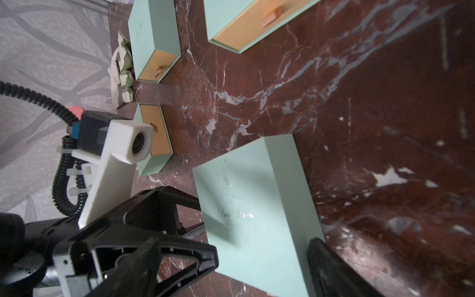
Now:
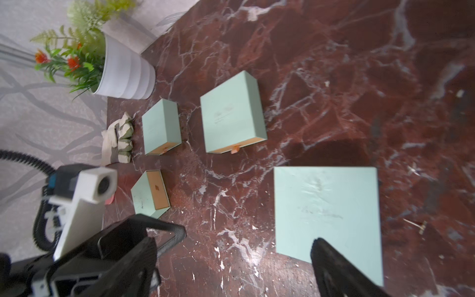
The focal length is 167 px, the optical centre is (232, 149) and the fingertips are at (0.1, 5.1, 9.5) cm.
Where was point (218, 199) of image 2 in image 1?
[233, 140]
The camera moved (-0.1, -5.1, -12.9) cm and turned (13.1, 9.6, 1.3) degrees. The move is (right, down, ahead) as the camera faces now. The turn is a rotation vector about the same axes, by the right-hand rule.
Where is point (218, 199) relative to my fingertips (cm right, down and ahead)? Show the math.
Same point in image 1: (233, 140)
Lens distortion: small, but non-square pixels can throw off triangulation
Depth by eye ≈ 29.4 cm
Right of the camera ≈ -2.5 cm
Down from the camera ≈ 8.2 cm
From the fingertips = (right, down, depth) - fingertips = (-2.5, 8.2, 29.4) - (0.1, 5.1, 9.5) = (-2.6, 3.1, 19.9) cm
Between the fingers? no
